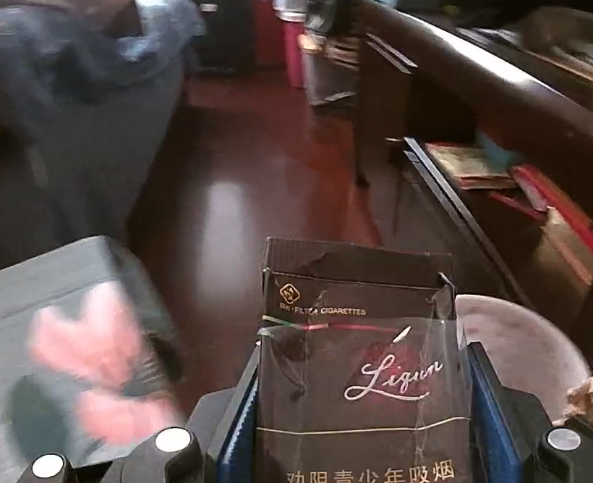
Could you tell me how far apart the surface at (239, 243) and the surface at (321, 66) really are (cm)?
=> 108.9 centimetres
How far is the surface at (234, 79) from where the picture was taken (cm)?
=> 257.1 centimetres
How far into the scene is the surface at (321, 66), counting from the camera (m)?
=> 1.951 metres
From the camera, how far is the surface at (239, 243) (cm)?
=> 128.0 centimetres
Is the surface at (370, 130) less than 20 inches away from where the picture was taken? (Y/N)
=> N
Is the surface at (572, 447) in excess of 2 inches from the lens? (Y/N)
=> Y
